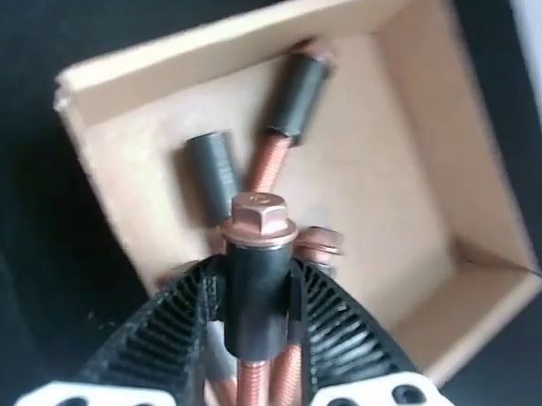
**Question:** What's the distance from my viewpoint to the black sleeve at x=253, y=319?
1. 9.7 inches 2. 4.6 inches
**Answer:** 2

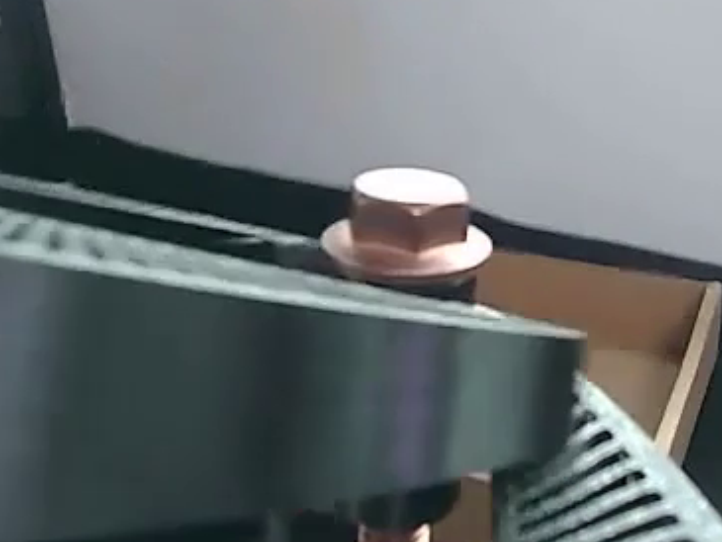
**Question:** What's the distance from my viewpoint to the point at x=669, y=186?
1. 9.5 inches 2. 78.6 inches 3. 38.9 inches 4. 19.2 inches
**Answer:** 4

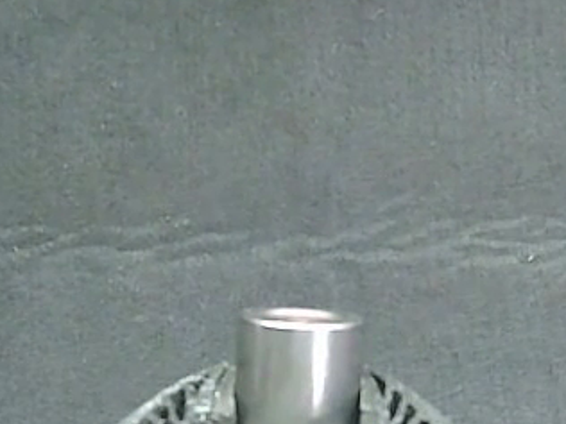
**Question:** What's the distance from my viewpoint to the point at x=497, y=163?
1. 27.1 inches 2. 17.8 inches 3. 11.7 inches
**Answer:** 3

